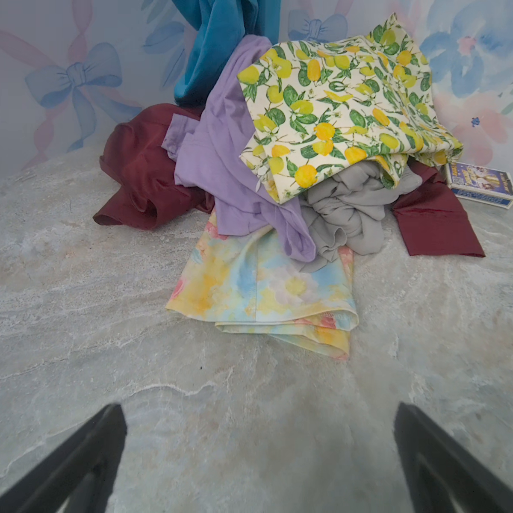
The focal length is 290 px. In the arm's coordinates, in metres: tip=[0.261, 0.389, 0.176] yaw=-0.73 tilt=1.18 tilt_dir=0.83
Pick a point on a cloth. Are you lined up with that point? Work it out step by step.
Cloth: pixel (243, 287)
Going straight down, the gripper lands at: (249, 477)
Gap right in the picture ~ -0.009 m
Gap up in the picture ~ 0.136 m
Picture right, in the arm's axes = (cos(yaw), sin(yaw)) = (cos(-0.73), sin(-0.73)) = (0.745, -0.667)
Picture up, in the arm's axes = (-sin(yaw), cos(yaw)) = (0.667, 0.745)
Move = gap right * picture right + gap up * picture up = -0.009 * (0.745, -0.667) + 0.136 * (0.667, 0.745) = (0.084, 0.107) m
Goal = tip + move = (0.261, 0.389) + (0.084, 0.107) = (0.345, 0.496) m
Length of the move = sqrt(0.084**2 + 0.107**2) = 0.136 m
Lined up (within 0.02 m)? 0.136 >= 0.02, so no
